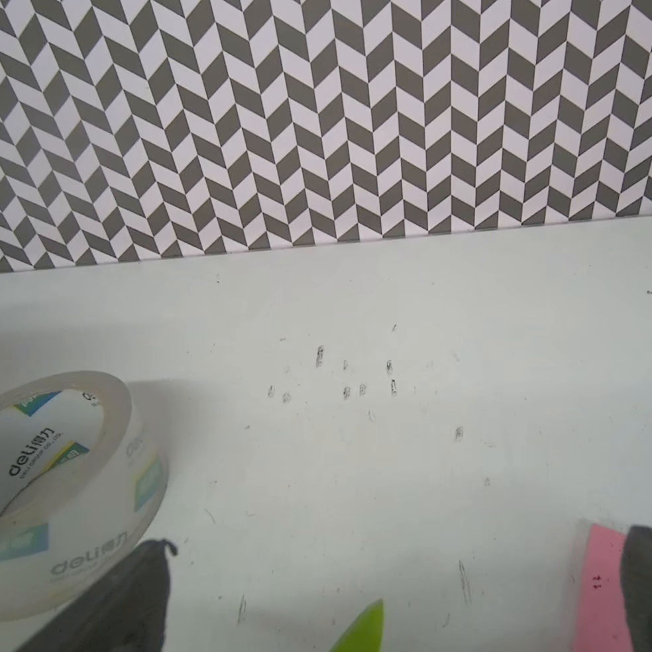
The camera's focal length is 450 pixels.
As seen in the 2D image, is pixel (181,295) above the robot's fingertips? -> yes
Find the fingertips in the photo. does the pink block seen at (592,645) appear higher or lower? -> lower
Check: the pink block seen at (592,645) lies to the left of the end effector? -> no
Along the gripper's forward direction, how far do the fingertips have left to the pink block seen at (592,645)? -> 3.4 cm
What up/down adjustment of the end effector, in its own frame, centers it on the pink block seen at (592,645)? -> 10.2 cm down
